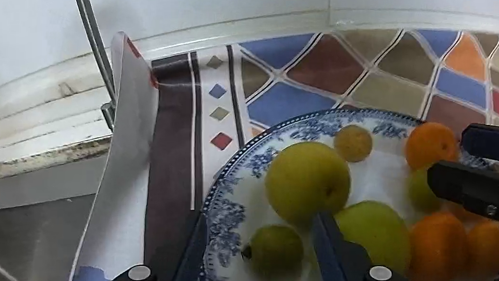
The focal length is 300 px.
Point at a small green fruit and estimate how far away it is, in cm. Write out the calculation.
Position in the image: (276, 248)
Edge pixels: (251, 262), (300, 238)
Apparent span = sqrt((300 - 251)^2 + (262 - 238)^2) = 55 px
Physical span ≈ 2.9 cm
Distance = focal length * physical span / apparent span = 300 * 2.9 / 55 = 15.8 cm
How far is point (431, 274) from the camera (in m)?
0.117
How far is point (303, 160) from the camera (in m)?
0.153
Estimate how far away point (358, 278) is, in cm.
7.5
